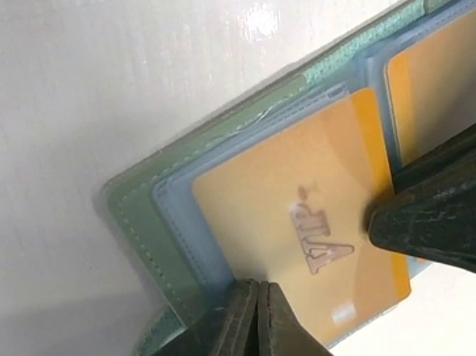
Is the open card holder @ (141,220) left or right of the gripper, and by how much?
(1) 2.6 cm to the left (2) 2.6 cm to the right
1
